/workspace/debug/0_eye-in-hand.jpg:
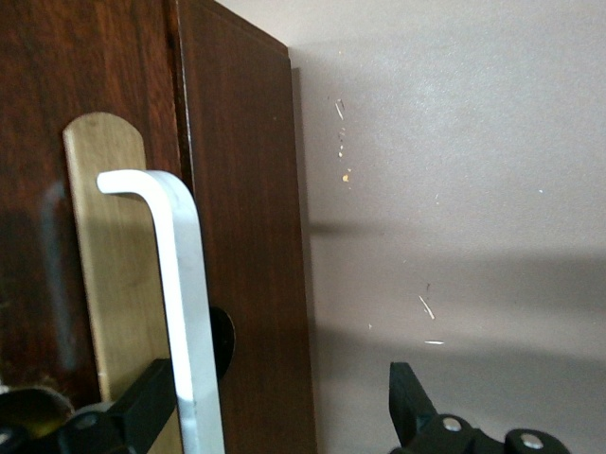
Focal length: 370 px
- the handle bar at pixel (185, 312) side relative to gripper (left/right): left
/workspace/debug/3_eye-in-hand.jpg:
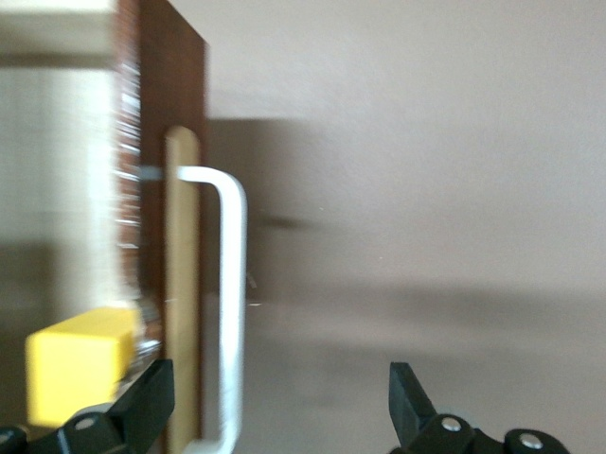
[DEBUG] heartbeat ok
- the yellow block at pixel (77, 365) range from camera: 7.6 inches
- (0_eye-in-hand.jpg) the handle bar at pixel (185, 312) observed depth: 4.6 inches
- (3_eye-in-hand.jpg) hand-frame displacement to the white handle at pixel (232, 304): 1.1 inches left, 0.8 inches up and 1.3 inches forward
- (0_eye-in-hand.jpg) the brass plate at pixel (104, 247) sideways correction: 2.3 inches left
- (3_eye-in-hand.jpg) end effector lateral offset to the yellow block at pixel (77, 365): 4.3 inches left
